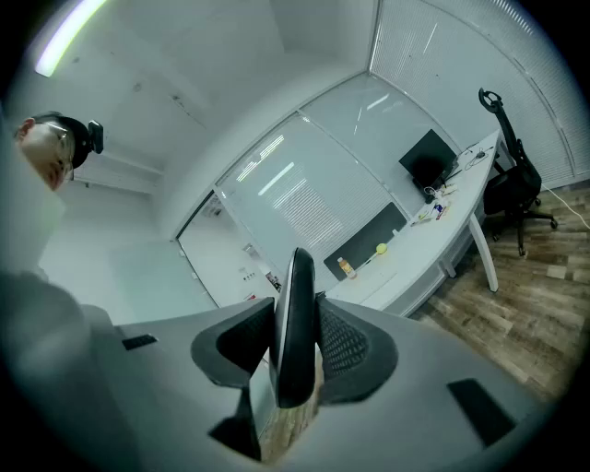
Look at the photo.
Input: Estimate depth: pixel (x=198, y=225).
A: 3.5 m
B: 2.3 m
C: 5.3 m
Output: B
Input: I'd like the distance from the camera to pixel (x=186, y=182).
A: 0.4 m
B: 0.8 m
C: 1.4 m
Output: C
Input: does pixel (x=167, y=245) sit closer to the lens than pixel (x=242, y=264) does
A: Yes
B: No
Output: A
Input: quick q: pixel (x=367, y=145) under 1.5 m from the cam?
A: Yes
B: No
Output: A
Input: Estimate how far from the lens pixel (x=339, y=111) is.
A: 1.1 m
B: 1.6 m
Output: A
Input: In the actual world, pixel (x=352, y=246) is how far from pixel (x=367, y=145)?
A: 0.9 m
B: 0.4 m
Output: A
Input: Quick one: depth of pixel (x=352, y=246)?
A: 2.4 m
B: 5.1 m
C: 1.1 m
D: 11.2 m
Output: C
